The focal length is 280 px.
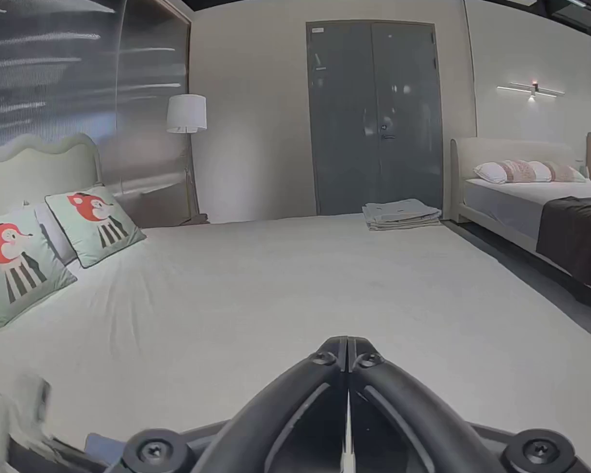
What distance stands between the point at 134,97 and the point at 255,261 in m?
2.041

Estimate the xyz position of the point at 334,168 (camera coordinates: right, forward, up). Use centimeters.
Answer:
(40.3, 283.4, 71.9)

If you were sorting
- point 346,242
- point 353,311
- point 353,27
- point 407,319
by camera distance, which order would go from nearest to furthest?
1. point 407,319
2. point 353,311
3. point 346,242
4. point 353,27

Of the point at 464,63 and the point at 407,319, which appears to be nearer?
the point at 407,319

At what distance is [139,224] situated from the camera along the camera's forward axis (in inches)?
81.64

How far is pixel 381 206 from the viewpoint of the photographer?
1286 mm

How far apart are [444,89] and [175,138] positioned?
292.5 cm

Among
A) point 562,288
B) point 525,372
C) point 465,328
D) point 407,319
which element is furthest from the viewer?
point 562,288

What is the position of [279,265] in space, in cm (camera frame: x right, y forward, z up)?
(-4.9, 81.6, -8.4)

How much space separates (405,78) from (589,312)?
2.726 m

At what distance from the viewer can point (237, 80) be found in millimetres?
2689

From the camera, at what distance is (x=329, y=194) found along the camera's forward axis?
114.84 inches

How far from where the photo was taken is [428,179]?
8.951 feet

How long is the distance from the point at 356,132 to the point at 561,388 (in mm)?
2821

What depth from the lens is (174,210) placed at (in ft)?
8.479

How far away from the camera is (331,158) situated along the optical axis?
9.203 feet

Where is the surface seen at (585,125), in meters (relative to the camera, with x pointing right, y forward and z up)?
(3.938, 2.077, 1.544)

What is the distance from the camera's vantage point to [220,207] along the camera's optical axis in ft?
10.157

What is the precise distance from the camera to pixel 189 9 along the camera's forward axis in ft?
7.775

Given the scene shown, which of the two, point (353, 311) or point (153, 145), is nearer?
point (353, 311)

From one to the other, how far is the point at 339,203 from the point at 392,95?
4.304ft

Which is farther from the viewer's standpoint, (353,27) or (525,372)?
(353,27)

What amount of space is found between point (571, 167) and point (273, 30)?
3.943m
